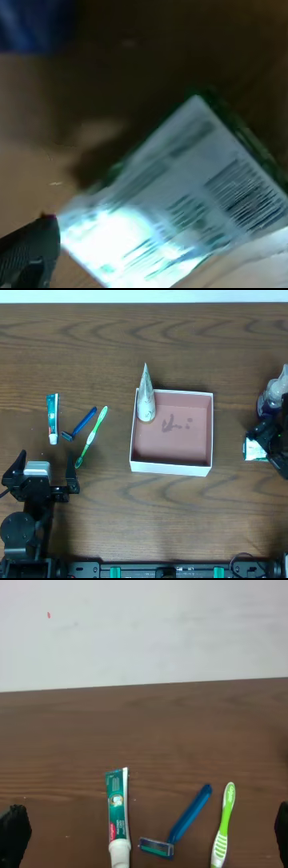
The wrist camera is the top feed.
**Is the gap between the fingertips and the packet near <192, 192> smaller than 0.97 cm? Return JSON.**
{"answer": false}

